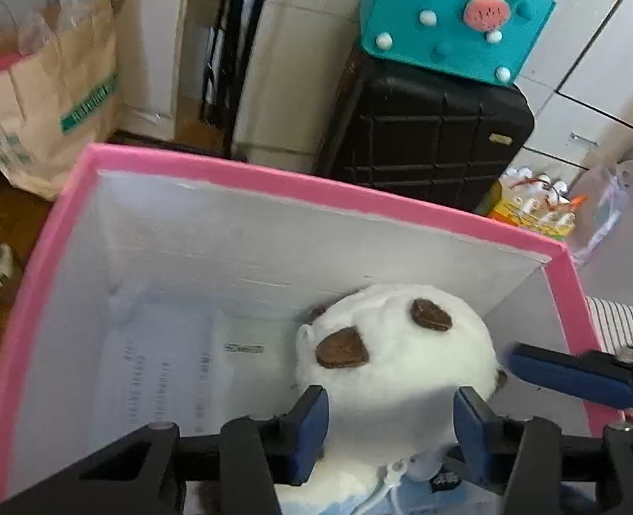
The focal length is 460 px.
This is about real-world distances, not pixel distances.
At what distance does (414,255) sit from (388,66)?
635 millimetres

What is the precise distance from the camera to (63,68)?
71.7cm

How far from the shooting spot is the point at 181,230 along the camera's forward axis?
0.611 feet

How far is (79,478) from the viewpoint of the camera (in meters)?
0.070

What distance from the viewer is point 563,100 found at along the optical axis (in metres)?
0.964

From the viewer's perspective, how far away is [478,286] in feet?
0.683

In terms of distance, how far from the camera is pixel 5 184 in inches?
39.25

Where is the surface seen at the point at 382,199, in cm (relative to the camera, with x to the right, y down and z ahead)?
(2.5, -2.2, 17.2)

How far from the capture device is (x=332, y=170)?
0.880 meters

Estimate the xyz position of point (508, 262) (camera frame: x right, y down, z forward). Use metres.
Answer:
(0.085, 0.001, 0.194)

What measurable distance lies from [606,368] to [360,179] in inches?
30.51

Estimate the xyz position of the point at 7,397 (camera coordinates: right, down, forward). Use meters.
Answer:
(-0.084, 0.034, 0.098)

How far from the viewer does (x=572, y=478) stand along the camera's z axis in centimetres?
8.2

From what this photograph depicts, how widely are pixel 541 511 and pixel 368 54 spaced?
78.9 cm

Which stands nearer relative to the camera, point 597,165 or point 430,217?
point 430,217

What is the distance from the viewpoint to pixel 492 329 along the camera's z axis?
221 millimetres

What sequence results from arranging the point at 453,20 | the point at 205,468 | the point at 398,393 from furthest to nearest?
the point at 453,20
the point at 398,393
the point at 205,468

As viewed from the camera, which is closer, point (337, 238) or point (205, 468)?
point (205, 468)

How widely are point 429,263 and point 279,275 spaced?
6.7 centimetres

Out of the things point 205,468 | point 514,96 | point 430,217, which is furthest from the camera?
point 514,96

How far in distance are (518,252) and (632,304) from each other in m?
1.087

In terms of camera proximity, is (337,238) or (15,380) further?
(337,238)

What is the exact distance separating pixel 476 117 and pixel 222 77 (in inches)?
26.69
